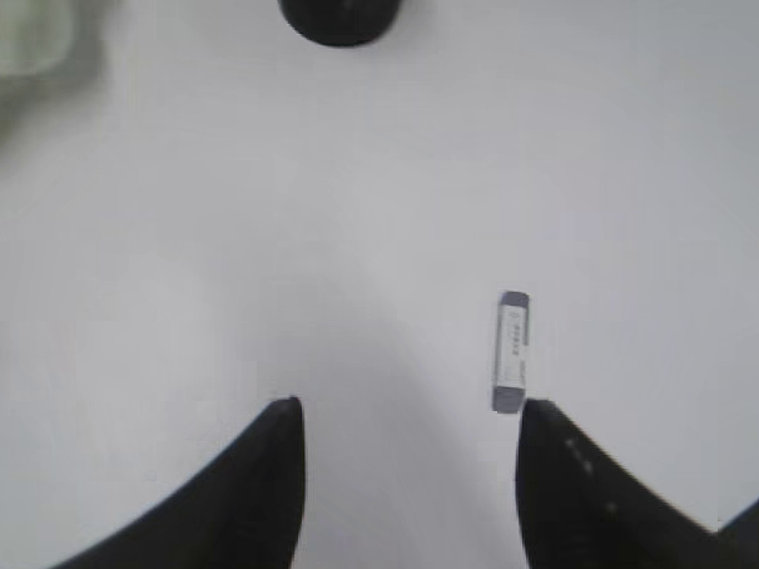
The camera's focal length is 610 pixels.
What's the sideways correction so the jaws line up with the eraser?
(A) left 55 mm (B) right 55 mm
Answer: (B) right 55 mm
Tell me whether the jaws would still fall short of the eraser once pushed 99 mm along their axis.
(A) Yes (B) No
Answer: (A) Yes
